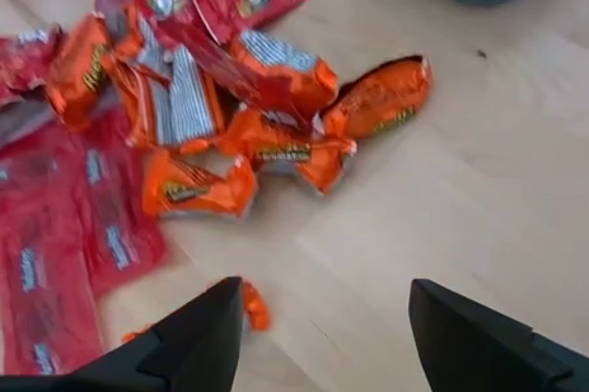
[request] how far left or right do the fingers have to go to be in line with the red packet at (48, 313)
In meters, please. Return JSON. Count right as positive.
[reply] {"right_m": -0.149}
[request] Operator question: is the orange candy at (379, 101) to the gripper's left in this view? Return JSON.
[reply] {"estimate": false}
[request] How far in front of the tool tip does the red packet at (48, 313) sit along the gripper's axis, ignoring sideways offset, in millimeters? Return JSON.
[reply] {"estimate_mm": 105}
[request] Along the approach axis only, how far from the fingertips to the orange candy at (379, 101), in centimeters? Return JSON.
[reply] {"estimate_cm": 13.0}
